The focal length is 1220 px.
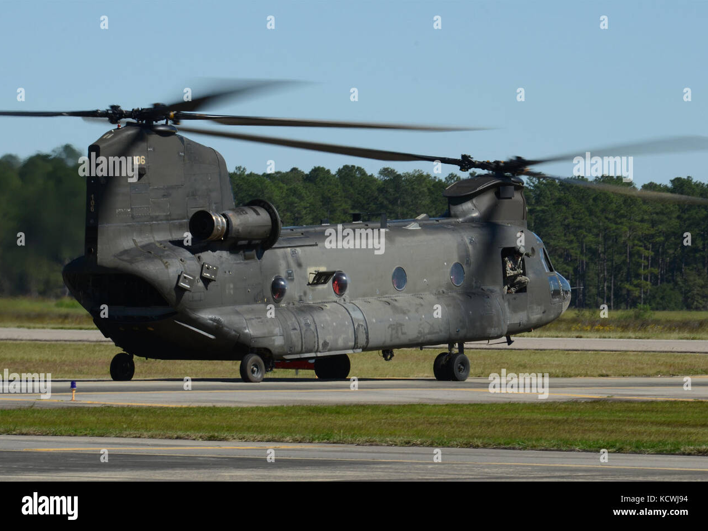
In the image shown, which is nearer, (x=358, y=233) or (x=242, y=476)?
(x=242, y=476)

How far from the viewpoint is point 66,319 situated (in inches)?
2850

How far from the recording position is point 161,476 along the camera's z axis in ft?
52.4

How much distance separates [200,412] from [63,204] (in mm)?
25557

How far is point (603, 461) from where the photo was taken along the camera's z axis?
717 inches

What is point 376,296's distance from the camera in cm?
3728

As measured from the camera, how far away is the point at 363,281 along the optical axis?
36.9m

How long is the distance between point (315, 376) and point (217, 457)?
85.1 ft

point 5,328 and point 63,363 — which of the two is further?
point 5,328

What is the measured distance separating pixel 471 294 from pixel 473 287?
1.37 ft

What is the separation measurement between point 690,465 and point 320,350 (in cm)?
1802

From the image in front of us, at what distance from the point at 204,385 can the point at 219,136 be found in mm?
7471

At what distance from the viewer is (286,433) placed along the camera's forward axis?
2256cm

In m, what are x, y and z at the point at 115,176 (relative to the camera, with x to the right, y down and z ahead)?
(-6.21, -2.30, 31.66)

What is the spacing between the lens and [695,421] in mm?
25448

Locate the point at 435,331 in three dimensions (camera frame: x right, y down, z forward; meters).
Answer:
(2.54, 2.05, 37.87)

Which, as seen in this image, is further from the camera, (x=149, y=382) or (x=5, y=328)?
(x=5, y=328)

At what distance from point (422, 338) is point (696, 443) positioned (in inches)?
673

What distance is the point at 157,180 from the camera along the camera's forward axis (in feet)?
106

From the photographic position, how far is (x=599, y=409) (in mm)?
27934

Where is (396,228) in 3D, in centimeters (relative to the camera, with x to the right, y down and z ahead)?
(136, -119, 3856)
